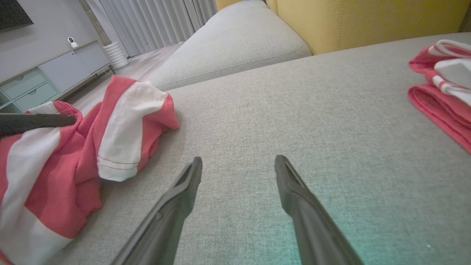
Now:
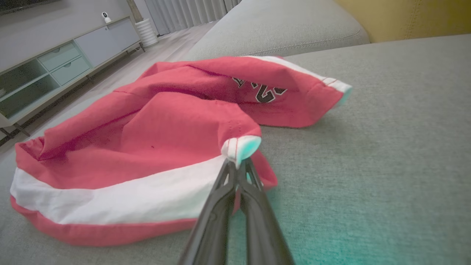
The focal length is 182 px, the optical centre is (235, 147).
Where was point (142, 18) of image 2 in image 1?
[110, 41]
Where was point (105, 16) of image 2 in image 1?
[71, 41]
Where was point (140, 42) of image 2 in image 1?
[109, 64]
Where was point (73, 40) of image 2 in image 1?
[37, 67]
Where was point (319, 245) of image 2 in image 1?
[237, 203]
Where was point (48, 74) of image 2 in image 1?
[11, 103]
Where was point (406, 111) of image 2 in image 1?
[308, 107]
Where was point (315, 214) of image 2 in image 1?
[236, 184]
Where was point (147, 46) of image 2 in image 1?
[117, 68]
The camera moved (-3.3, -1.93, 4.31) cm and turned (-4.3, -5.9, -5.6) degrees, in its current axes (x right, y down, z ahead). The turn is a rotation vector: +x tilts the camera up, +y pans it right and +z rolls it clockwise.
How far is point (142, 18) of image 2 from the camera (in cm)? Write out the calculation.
Match in image 1: (110, 41)
Lens distortion: small
With the camera's turn undone = (110, 41) rotated by (4.3, 5.9, 5.6) degrees = (142, 18)
Parallax in x = 142 − 142 = 0 px, too small to triangulate
Depth by eye ≈ 294.1 cm
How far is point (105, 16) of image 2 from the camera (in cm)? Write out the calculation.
Match in image 1: (71, 41)
Lens distortion: too large to triangulate
Depth by eye ≈ 237.9 cm
